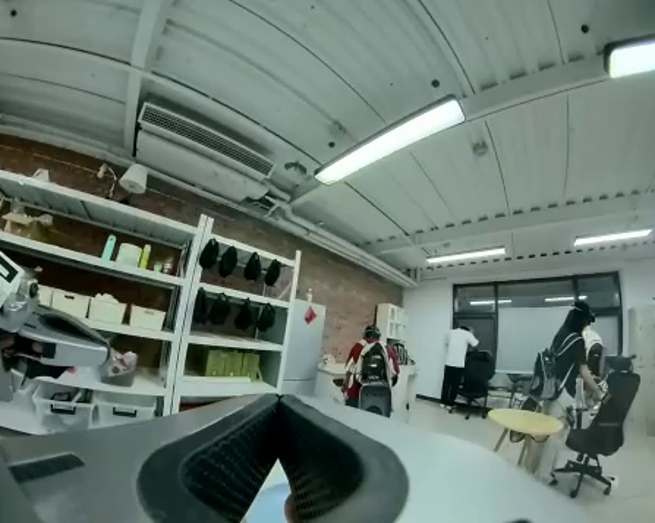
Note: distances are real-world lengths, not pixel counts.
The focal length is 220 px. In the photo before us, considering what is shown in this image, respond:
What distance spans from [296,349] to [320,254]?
5.698ft

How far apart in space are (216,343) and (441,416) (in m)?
3.80

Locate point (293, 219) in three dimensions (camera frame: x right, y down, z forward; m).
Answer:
(-0.402, -0.527, 2.707)

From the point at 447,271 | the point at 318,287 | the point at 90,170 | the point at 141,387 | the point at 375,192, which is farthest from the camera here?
the point at 447,271

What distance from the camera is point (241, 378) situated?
1834 mm

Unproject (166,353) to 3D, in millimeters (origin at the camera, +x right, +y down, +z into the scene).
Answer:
(-1487, 858, 1616)

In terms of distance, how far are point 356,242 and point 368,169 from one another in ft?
6.64

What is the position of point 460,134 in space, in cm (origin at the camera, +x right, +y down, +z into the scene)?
(119.0, -110.8, 176.1)

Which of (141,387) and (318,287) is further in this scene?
(318,287)

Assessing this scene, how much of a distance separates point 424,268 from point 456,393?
108.70 inches

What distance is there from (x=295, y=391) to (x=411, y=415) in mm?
2336

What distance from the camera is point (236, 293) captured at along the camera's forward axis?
173.3 cm

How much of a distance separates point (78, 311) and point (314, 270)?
289.1cm

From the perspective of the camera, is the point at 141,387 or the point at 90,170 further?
the point at 90,170

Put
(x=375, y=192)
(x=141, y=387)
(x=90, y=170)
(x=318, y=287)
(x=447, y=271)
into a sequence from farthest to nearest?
(x=447, y=271), (x=318, y=287), (x=375, y=192), (x=90, y=170), (x=141, y=387)

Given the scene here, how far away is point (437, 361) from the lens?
4413mm

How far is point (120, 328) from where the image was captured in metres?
1.04

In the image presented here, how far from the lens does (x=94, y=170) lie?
1418 millimetres

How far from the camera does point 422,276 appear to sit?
205.86 inches

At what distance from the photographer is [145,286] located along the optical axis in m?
1.69

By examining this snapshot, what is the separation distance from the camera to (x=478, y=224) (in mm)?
2976

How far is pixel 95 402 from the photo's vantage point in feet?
2.58

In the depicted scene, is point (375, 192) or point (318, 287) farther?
point (318, 287)
